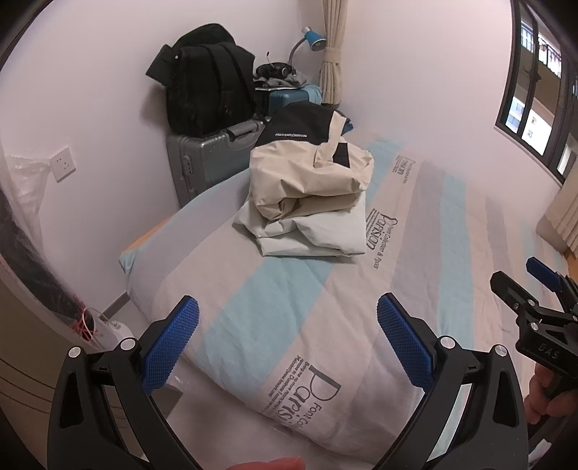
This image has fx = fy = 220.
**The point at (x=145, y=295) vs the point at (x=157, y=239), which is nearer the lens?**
The point at (x=145, y=295)

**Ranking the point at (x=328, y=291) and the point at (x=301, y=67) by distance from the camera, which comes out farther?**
The point at (x=301, y=67)

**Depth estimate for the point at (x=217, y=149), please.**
About 0.710 m

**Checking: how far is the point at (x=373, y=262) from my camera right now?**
About 0.473 m

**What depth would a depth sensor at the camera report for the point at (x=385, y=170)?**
About 0.760 m

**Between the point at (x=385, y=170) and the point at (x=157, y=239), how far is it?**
About 0.797 m

